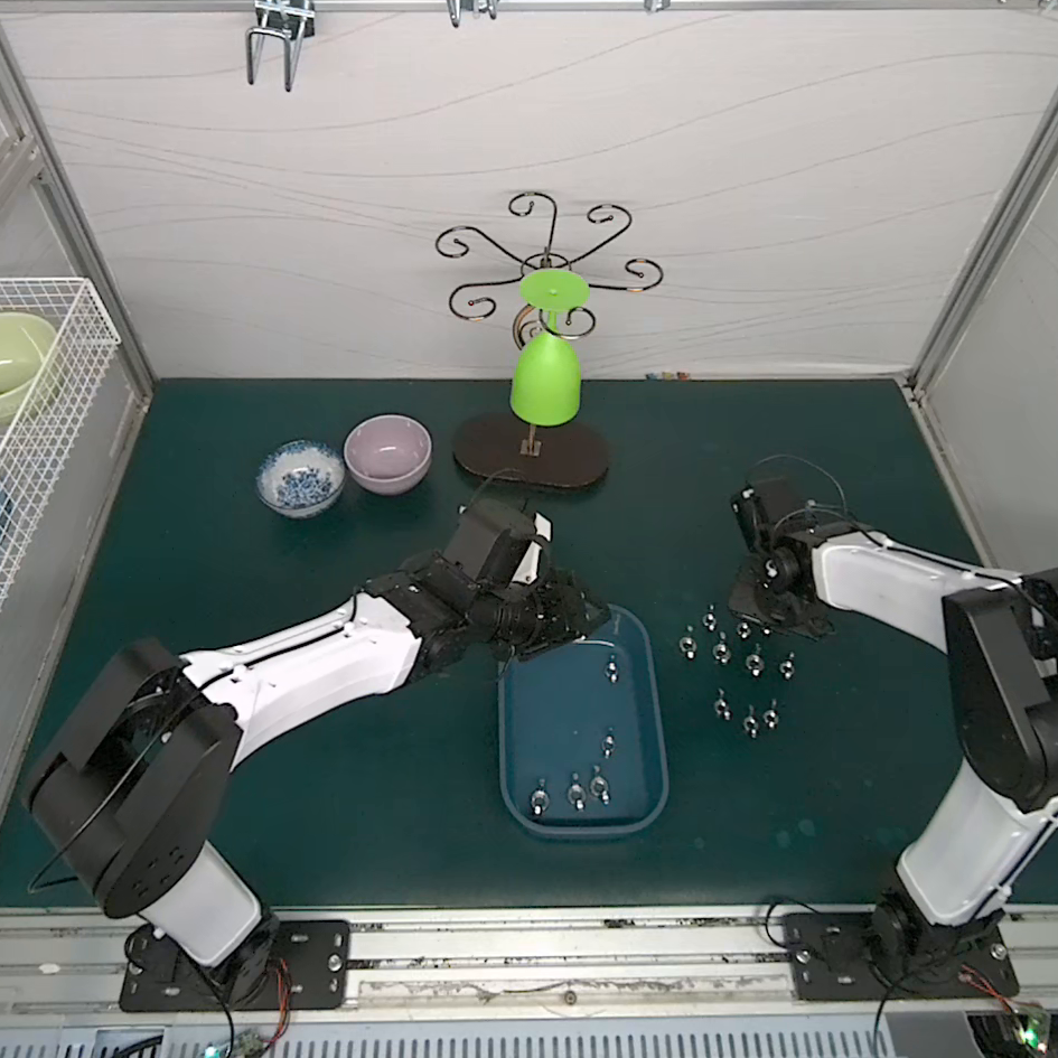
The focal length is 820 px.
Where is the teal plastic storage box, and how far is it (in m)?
(584, 721), 0.896 m
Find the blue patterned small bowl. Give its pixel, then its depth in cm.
(297, 480), 110.4 cm
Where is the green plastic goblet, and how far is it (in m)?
(546, 367), 0.927 m
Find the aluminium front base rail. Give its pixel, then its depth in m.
(741, 956), 0.771 m
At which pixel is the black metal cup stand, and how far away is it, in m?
(543, 441), 1.137 m
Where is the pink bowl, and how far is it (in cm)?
(390, 455), 110.3 cm
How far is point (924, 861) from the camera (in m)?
0.641
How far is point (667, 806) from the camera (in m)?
0.787
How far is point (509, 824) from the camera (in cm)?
78.0
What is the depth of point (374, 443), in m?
1.098
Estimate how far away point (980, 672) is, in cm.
50.6
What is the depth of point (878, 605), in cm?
64.0
